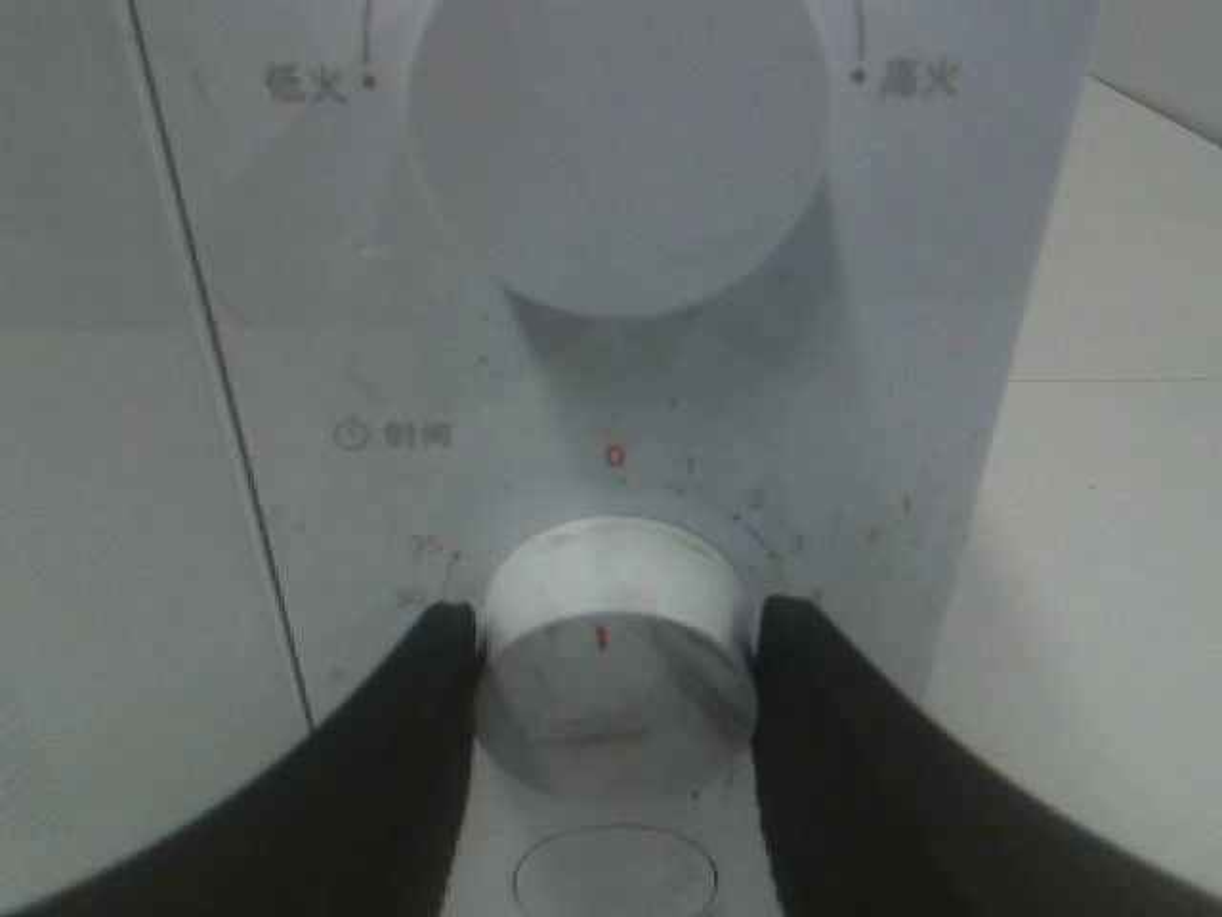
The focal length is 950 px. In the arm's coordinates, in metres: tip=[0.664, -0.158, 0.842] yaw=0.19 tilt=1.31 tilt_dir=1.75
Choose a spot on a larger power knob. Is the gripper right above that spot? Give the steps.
Larger power knob: pixel (621, 144)
Going straight down, the gripper lands at: (610, 668)
Offset right in the picture ≈ -0.001 m
Offset up in the picture ≈ 0.003 m
Picture right, in the arm's axes = (cos(yaw), sin(yaw)) = (cos(0.19), sin(0.19)) = (0.982, 0.189)
Picture up, in the arm's axes = (-sin(yaw), cos(yaw)) = (-0.189, 0.982)
Move = offset right * picture right + offset up * picture up = -0.001 * (0.982, 0.189) + 0.003 * (-0.189, 0.982) = (-0.002, 0.003) m
Target = tip + move = (0.664, -0.158) + (-0.002, 0.003) = (0.662, -0.155) m
Length of the move = sqrt((-0.002)^2 + 0.003^2) = 0.004 m
Lined up (within 0.02 m)? 0.004 < 0.02, so yes
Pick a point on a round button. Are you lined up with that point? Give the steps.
Round button: pixel (615, 881)
Going straight down, the gripper lands at: (610, 668)
Offset right in the picture ≈ 0.004 m
Offset up in the picture ≈ 0.009 m, ignoring height (the point only appears below the landing spot because of the viewpoint)
Picture right, in the arm's axes = (cos(yaw), sin(yaw)) = (cos(0.19), sin(0.19)) = (0.982, 0.189)
Picture up, in the arm's axes = (-sin(yaw), cos(yaw)) = (-0.189, 0.982)
Move = offset right * picture right + offset up * picture up = 0.004 * (0.982, 0.189) + 0.009 * (-0.189, 0.982) = (0.002, 0.010) m
Target = tip + move = (0.664, -0.158) + (0.002, 0.010) = (0.666, -0.148) m
Length of the move = sqrt(0.002^2 + 0.010^2) = 0.010 m
Lined up (within 0.02 m)? 0.010 < 0.02, so yes
